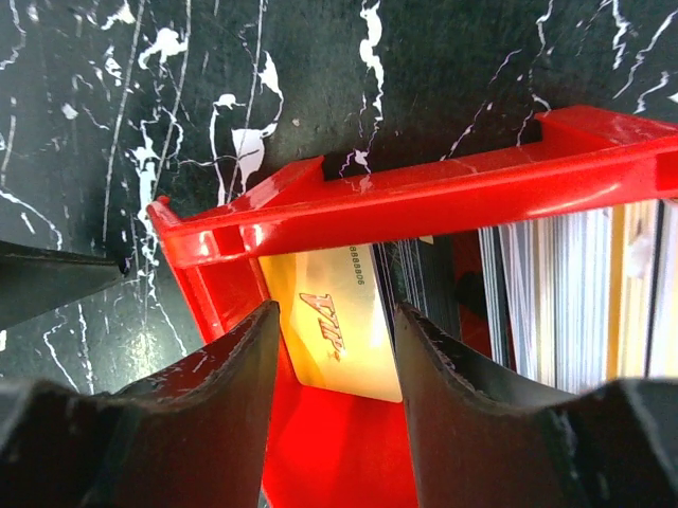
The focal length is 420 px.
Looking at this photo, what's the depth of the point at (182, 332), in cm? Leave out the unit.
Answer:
21.2
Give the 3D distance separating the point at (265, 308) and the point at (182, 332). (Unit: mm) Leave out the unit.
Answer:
101
